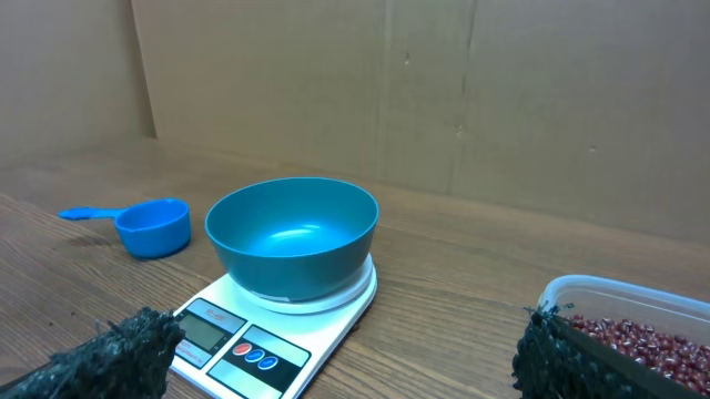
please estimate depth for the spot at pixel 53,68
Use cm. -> The depth is 80.4 centimetres.
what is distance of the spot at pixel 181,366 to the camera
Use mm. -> Roughly 295 millimetres from the viewpoint.
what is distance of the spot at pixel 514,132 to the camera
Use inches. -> It's about 22.0 inches away.
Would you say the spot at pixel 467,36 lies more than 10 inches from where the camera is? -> yes
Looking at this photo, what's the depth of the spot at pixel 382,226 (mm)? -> Around 536 millimetres.
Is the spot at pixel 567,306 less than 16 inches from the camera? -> yes
